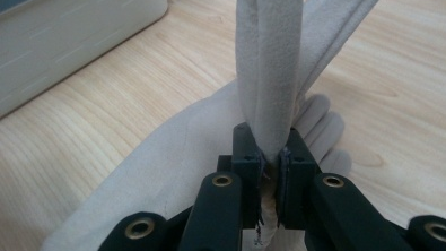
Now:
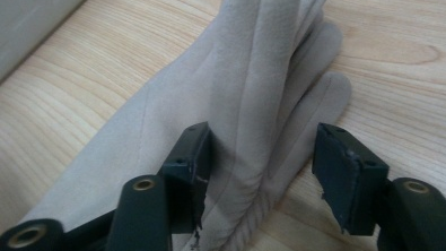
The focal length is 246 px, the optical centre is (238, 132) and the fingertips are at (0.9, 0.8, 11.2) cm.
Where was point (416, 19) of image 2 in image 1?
[371, 132]
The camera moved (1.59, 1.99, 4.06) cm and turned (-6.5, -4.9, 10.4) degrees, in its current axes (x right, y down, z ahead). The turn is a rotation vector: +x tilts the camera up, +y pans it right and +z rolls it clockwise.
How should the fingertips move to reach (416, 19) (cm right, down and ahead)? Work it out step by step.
In image 1: (371, 132)
Lens distortion: small
Corrected for the turn = (371, 132) rotated by (6.5, 4.9, -10.4) degrees = (396, 76)
Parallax in y = 76 - 19 = 57 px
Pixels from centre = 76 - 132 = -56 px
Depth = (focal length × move down - pixels from centre × move ahead) / parallax = (246 × 1.99 - (-56) × 4.06) / 57 = (489.54 - (-227.36)) / 57 = 716.9 / 57 = 12.6 cm
Right of the camera = (x - centre x) × depth / focal length = (416 - 238) × 12.6 / 246 = 9.1 cm
Down from the camera = (y - centre y) × depth / focal length = (19 - 132) × 12.6 / 246 = -5.8 cm
From the fingertips = (right, down, depth) - fingertips = (9.1, -5.8, 12.6) - (0.9, 0.8, 11.2) = (8.2, -6.6, 1.4) cm
Would the fingertips close on that exact spot? no
